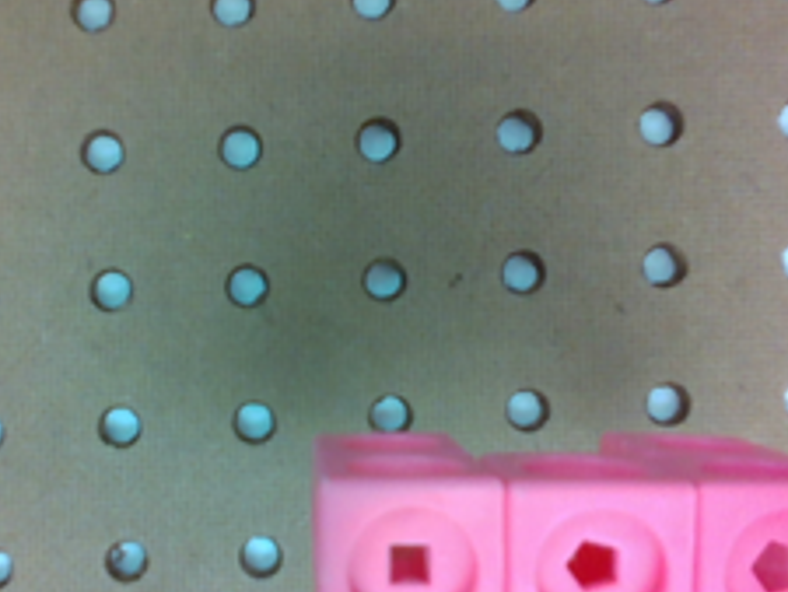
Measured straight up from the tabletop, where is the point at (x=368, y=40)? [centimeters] 0.0 centimetres
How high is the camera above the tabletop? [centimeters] 19.5 centimetres
